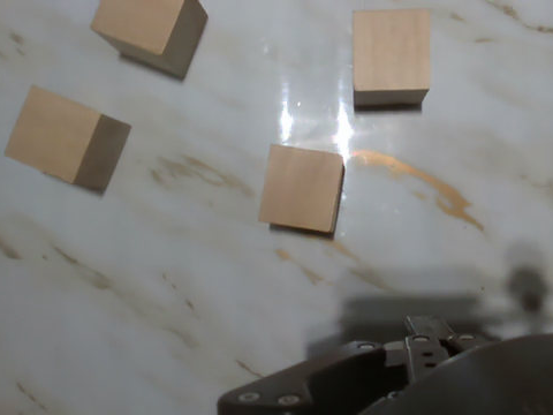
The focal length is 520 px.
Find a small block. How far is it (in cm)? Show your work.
Location: (303, 178)
Edge pixels: (296, 228), (308, 150)
Size in the image = √((308 − 296)² + (228 − 150)²) = 79 px
Real size ≈ 5.0 cm
Distance = focal length × real size ÷ size in the image = 520 × 5.0 ÷ 79 = 32.9 cm
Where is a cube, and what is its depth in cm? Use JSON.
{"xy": [150, 28], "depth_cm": 33.2}
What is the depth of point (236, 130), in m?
0.38
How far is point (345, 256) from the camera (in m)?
0.38
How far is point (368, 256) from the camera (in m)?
0.38
